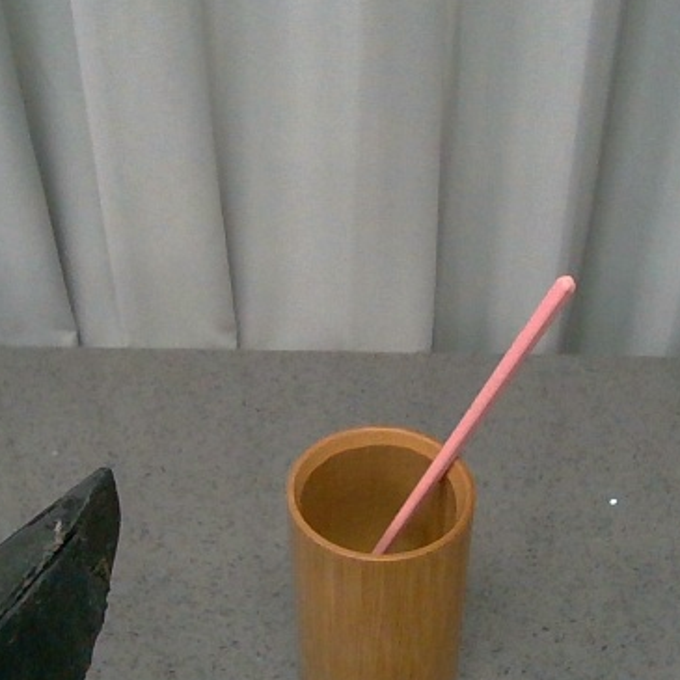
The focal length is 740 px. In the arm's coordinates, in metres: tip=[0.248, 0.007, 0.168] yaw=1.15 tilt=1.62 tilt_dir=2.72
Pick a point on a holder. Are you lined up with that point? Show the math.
Holder: at (380, 589)
Going straight down, the gripper lands: below the image
Gap right in the image ≈ 0.000 m
Gap up in the image ≈ 0.134 m
Image right, in the arm's axes = (cos(yaw), sin(yaw)) = (cos(1.15), sin(1.15)) = (0.408, 0.913)
Image up, in the arm's axes = (-sin(yaw), cos(yaw)) = (-0.913, 0.408)
Move = gap right · image right + gap up · image up = 0.000 · (0.408, 0.913) + 0.134 · (-0.913, 0.408) = (-0.122, 0.055) m
Target = tip + move = (0.248, 0.007) + (-0.122, 0.055) = (0.126, 0.062) m
Distance to move = √((-0.122)² + 0.055²) = 0.134 m
Lined up (within 0.02 m)? 0.134 ≥ 0.02, so no
